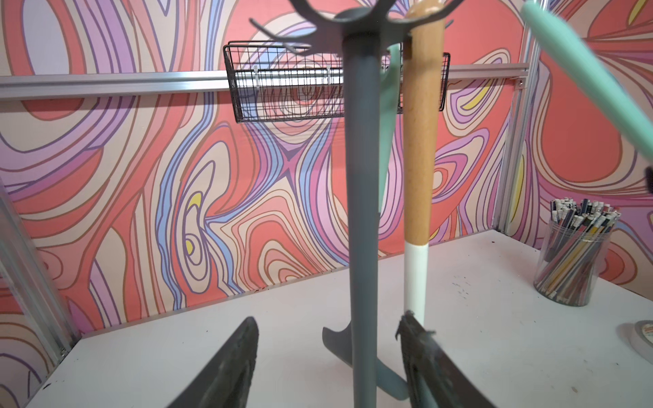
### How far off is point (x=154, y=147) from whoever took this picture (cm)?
The depth is 46.3 centimetres.

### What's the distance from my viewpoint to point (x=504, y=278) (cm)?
55.2 centimetres from the camera.

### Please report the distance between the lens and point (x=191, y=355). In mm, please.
The camera is 420 millimetres from point (x=191, y=355).

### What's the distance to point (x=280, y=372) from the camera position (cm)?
It's about 38.0 centimetres away.

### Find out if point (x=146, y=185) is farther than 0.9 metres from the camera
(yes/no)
No.

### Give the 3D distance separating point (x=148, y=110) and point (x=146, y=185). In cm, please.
~14.1 centimetres

